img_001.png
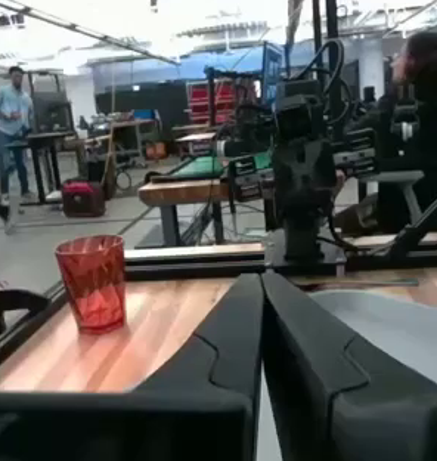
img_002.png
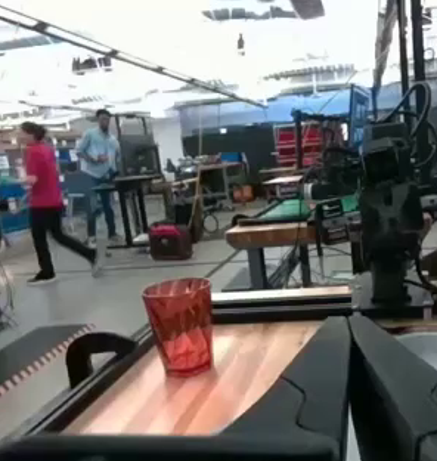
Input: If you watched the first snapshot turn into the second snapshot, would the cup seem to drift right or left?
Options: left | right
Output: right
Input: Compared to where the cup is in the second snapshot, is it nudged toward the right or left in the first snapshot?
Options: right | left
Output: left
